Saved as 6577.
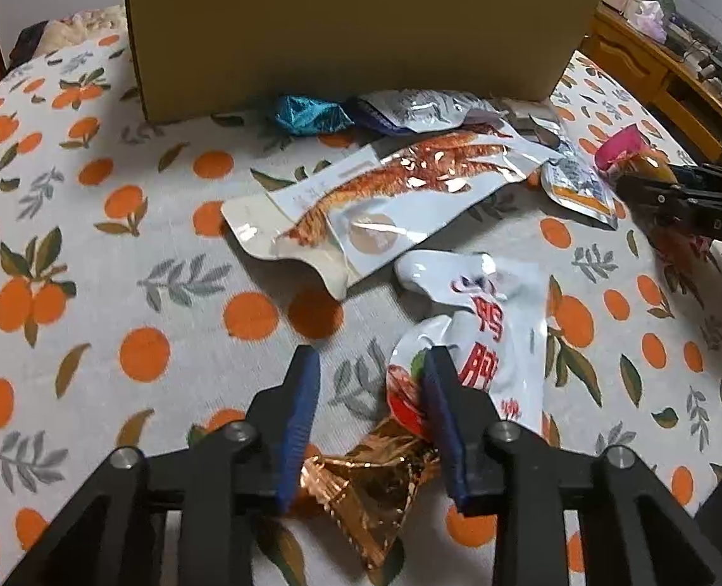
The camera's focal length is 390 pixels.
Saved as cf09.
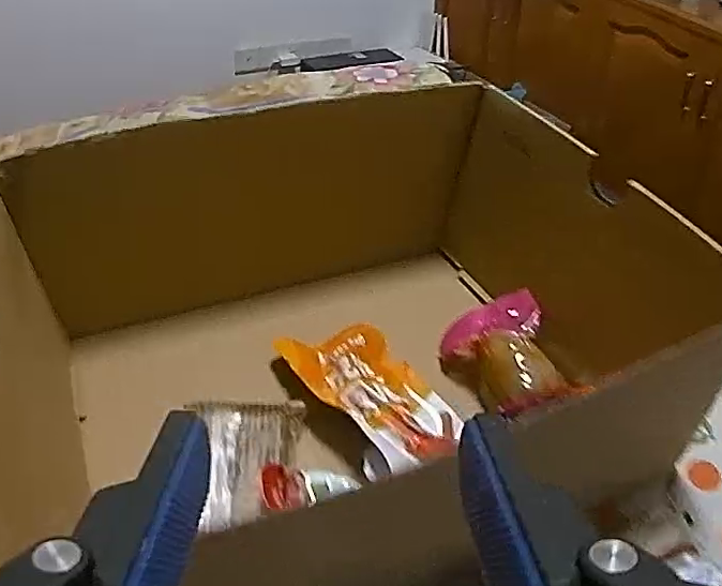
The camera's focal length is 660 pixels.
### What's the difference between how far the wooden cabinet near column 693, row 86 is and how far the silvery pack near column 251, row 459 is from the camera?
Around 107.9 cm

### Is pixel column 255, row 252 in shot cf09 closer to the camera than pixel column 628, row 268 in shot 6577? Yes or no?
No

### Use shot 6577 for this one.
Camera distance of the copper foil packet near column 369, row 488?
Around 9.9 cm

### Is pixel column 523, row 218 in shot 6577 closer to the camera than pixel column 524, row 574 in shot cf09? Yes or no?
No

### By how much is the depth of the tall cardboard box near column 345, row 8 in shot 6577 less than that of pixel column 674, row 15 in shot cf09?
119.0 cm

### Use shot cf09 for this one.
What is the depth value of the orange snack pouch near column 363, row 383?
Around 34.0 cm

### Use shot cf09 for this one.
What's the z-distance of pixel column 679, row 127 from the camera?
Around 144.8 cm

